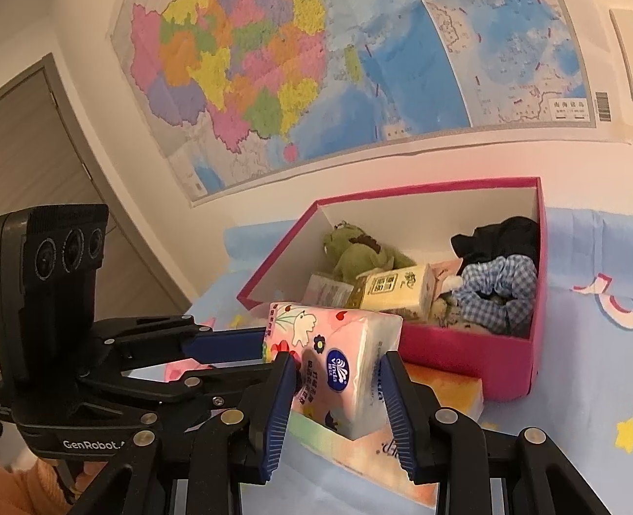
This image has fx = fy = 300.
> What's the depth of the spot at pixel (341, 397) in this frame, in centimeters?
Approximately 11.1 centimeters
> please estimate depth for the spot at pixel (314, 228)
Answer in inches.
Approximately 15.8 inches
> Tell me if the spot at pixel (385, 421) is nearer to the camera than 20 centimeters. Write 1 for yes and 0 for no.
1
